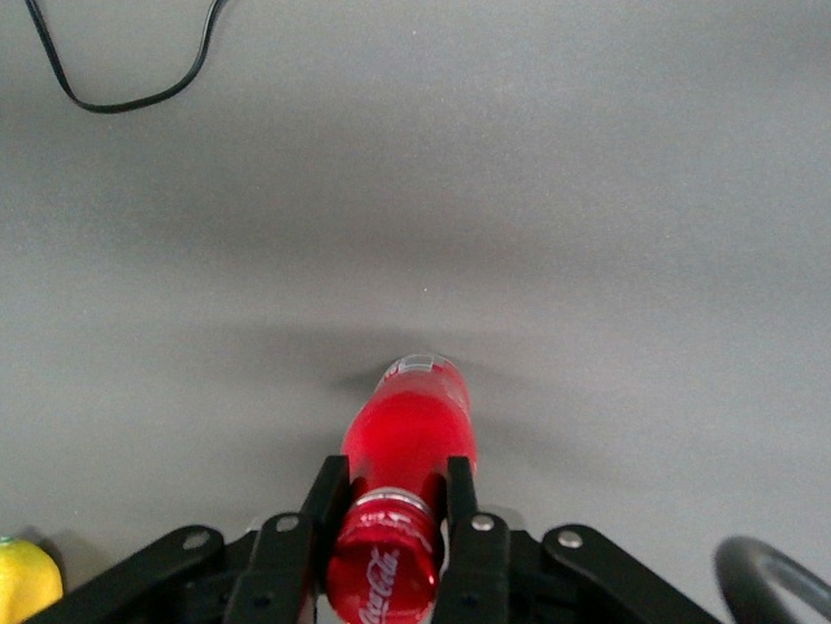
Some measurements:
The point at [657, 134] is 0.0 centimetres above the tabletop.
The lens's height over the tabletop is 28.9 centimetres.
